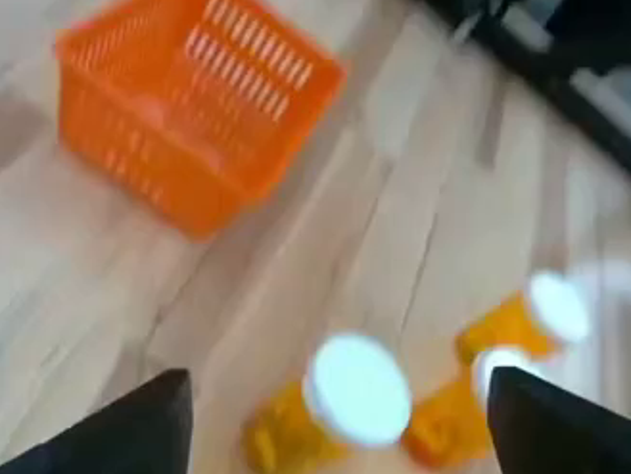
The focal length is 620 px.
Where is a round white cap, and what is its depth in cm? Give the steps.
Location: (557, 302)
Endpoints: (530, 279), (585, 334)
Apparent size = √((585 − 530)² + (334 − 279)²) = 78 px
Physical size ≈ 4.4 cm
Distance from the camera = focal length × physical size / apparent size = 620 × 4.4 / 78 = 35.0 cm
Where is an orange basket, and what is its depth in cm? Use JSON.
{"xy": [198, 87], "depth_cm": 38.3}
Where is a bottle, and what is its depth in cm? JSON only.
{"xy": [338, 409], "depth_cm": 22.7}
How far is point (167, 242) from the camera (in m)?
0.312
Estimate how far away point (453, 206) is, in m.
0.474
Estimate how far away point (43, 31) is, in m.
0.341
